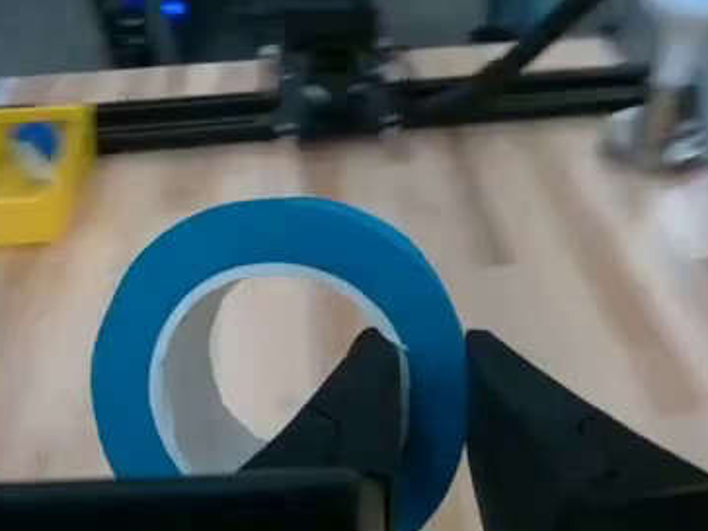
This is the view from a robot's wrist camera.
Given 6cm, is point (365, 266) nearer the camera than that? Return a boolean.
False
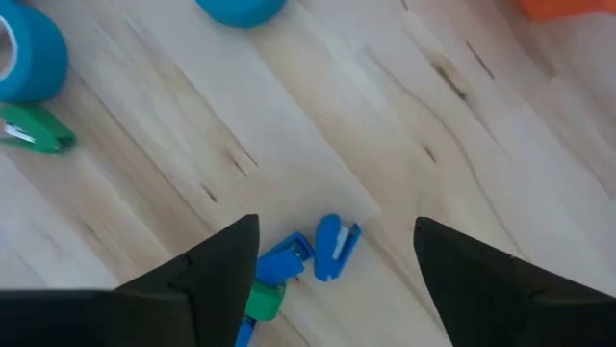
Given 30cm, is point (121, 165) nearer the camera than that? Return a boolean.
True
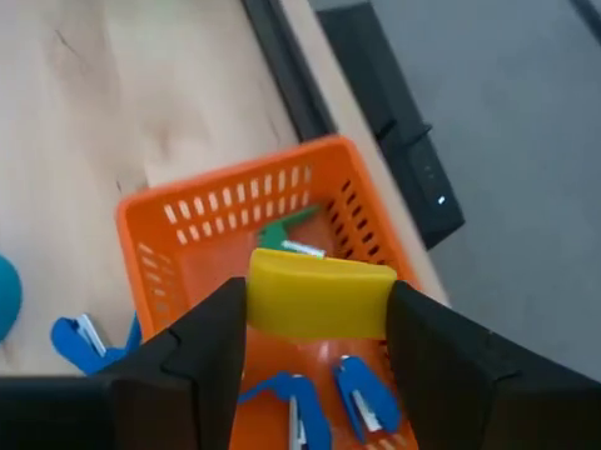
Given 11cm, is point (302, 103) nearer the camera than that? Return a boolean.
False
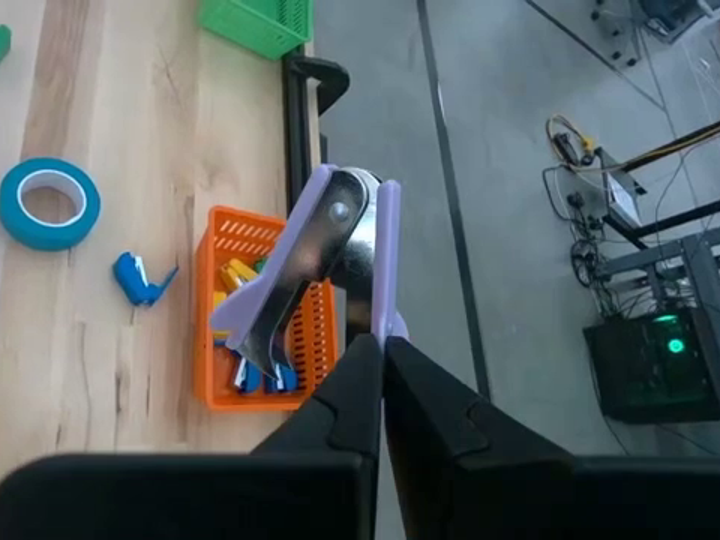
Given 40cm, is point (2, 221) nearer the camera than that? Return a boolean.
True
